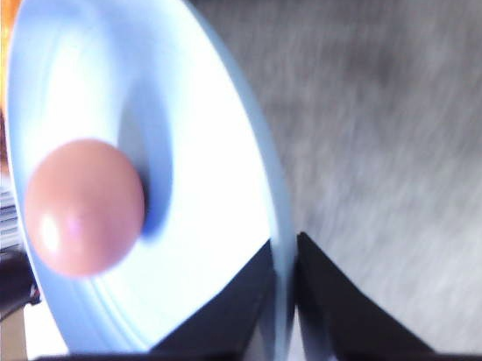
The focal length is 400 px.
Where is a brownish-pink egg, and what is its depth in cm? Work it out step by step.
Position in the image: (84, 194)
Edge pixels: (84, 139), (84, 275)
Size in pixels = 275 - 139 = 136 px
Real size ~ 5.7 cm
Depth = focal length * real size / size in pixels = 400 * 5.7 / 136 = 16.8 cm
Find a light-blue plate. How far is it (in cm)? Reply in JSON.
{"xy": [117, 63], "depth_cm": 16.7}
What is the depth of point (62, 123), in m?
0.198
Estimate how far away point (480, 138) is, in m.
0.153
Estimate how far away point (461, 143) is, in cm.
15.8
